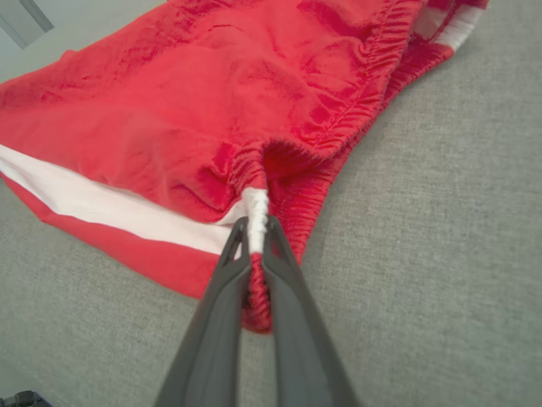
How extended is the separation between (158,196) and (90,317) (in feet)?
0.240

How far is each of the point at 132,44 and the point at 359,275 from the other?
225mm

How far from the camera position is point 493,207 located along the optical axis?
0.115 metres

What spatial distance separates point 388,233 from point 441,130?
0.190 feet

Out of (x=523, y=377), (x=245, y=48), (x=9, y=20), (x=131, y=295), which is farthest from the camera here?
(x=9, y=20)

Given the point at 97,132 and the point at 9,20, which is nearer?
the point at 97,132

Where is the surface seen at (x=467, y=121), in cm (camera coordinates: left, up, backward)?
(-9.1, 3.8, -13.4)

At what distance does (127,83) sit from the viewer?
0.650ft

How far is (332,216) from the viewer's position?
13.1 centimetres

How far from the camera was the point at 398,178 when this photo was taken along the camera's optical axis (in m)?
0.130

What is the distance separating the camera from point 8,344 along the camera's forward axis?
144mm

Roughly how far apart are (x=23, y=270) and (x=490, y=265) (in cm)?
25.2

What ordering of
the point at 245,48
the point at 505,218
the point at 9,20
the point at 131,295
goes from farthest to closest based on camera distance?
the point at 9,20 > the point at 245,48 > the point at 131,295 > the point at 505,218

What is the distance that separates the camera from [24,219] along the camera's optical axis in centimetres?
19.0

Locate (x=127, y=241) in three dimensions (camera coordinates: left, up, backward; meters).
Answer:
(0.077, -0.021, -0.144)

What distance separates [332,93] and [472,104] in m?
0.066

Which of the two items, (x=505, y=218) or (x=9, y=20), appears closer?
(x=505, y=218)

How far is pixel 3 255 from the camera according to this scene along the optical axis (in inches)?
7.02

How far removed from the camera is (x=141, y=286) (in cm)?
13.7

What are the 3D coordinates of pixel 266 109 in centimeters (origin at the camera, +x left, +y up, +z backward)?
(0.2, 5.0, -15.1)

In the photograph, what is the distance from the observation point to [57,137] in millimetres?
176

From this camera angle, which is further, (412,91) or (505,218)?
(412,91)

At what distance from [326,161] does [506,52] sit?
11.4 cm
